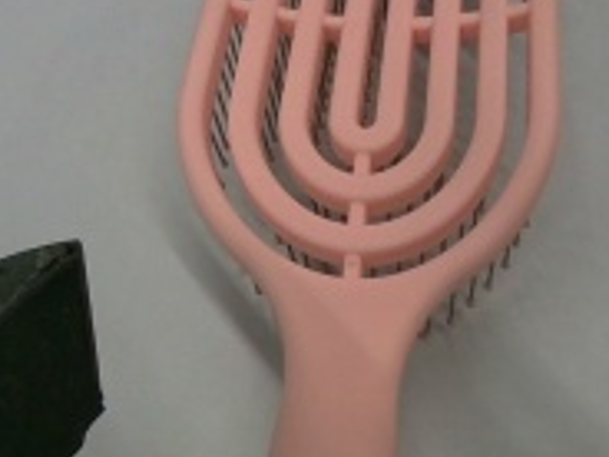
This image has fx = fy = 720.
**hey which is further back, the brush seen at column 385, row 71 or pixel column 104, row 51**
Pixel column 104, row 51

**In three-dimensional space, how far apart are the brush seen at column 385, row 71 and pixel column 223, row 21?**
About 3 centimetres

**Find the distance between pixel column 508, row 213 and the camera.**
About 12 centimetres

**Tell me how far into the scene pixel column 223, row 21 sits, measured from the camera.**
About 15 centimetres

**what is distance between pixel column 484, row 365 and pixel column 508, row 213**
About 4 centimetres

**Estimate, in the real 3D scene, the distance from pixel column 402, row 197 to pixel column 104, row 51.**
About 10 centimetres

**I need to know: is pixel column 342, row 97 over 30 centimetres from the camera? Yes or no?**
No

